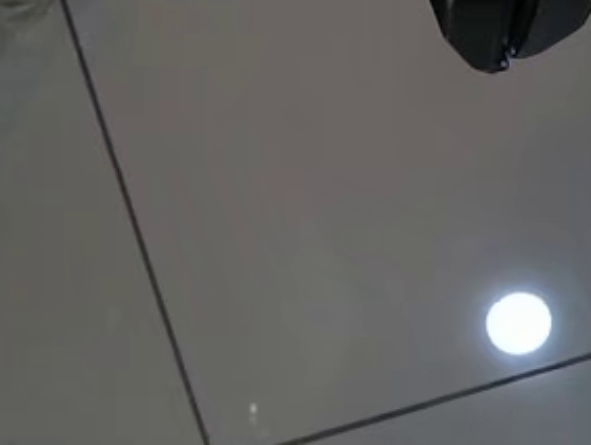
Give me the depth of the spot at pixel column 154, row 437. Use cm.
49.3 cm.

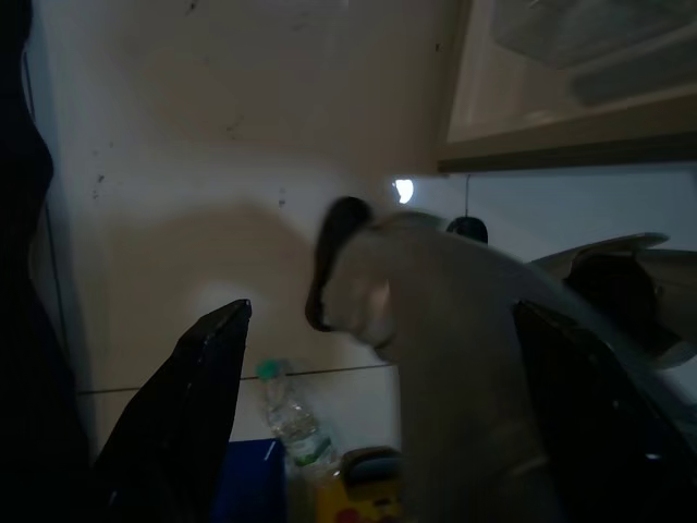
Give me the depth of the spot at pixel column 90, row 361. Use cm.
57.5 cm.

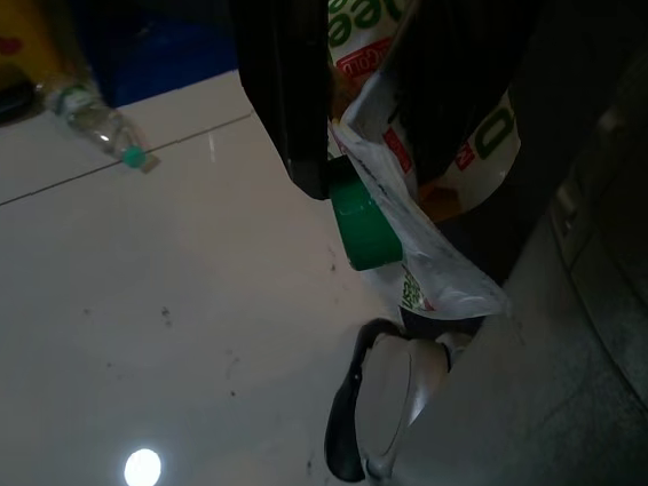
Give me the depth of the spot at pixel column 622, row 399. Use cm.
10.7 cm.

